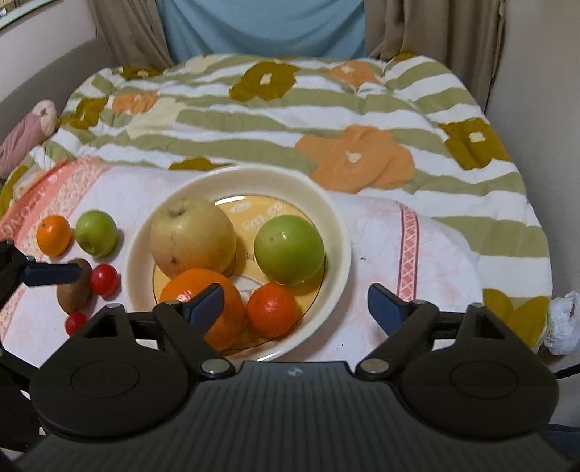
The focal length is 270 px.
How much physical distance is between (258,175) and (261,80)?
2.364 feet

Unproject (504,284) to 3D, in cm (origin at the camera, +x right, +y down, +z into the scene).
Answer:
(36.8, 10.4, 35.9)

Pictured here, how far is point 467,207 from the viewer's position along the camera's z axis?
0.454 m

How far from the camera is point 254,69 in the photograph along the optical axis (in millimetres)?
884

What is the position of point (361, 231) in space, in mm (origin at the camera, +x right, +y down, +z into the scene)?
(65, 7, 252)

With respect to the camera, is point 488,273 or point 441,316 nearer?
point 441,316

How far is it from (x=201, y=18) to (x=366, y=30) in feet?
2.997

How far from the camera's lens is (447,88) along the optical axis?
709 mm

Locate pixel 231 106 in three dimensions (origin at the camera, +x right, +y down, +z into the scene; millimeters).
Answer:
(-196, -374, 785)

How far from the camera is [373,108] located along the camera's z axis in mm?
674

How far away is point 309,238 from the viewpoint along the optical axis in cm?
19.0

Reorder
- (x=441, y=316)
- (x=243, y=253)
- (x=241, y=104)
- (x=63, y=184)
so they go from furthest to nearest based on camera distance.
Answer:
(x=241, y=104), (x=63, y=184), (x=243, y=253), (x=441, y=316)

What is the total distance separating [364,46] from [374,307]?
52.74 inches

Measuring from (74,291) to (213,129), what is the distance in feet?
2.091

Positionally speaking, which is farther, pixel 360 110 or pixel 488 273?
pixel 360 110

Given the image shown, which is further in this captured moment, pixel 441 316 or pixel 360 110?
pixel 360 110

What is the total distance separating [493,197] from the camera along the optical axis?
441mm

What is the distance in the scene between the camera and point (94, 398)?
36 millimetres

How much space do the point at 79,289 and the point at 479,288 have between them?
37.1cm

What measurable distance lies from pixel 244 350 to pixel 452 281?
0.591 ft

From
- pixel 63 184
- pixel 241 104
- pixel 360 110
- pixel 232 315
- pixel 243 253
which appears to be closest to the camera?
pixel 232 315

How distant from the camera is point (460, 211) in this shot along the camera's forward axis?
455 millimetres

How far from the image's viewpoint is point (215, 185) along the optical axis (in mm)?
280
